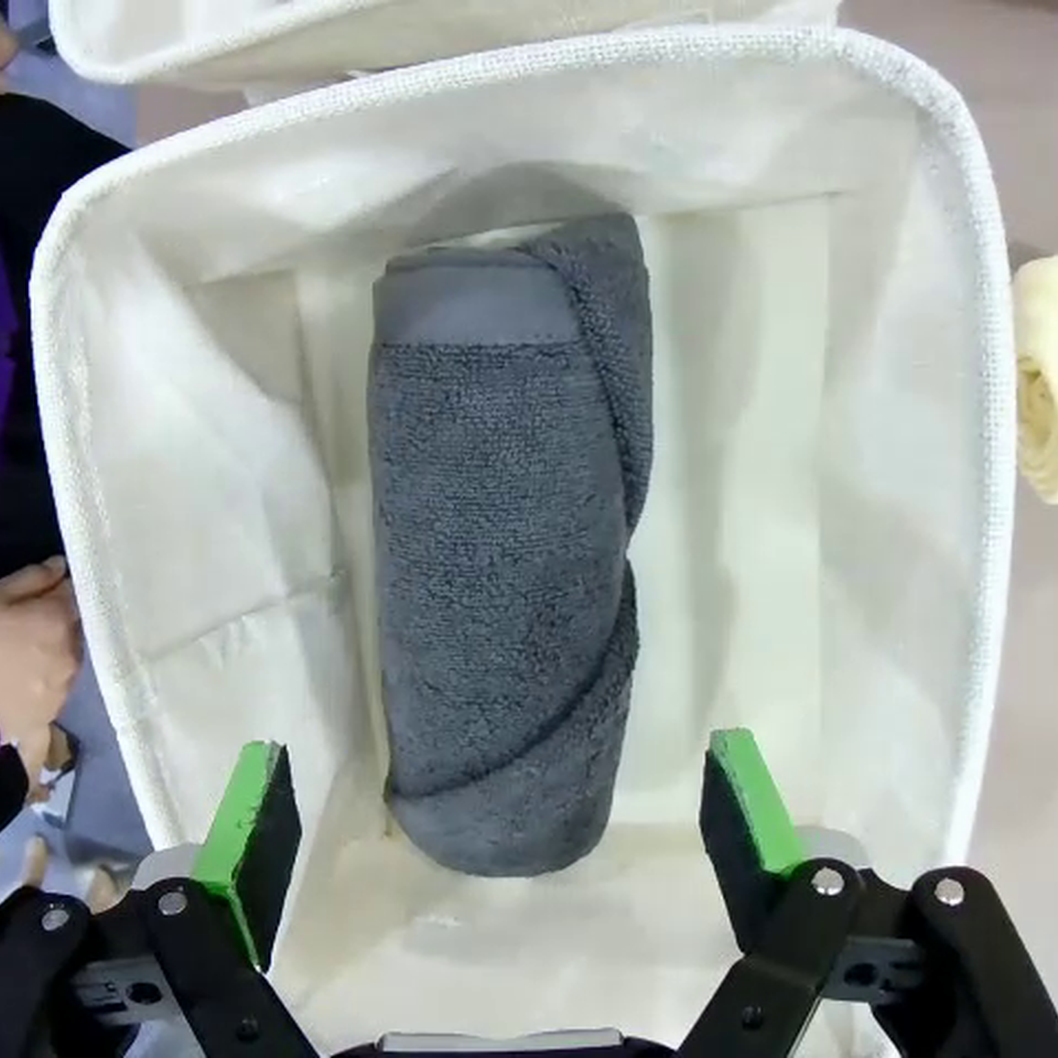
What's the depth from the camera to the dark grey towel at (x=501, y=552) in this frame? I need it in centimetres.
22.9 centimetres
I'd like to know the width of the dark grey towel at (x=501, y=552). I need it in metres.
0.078 metres
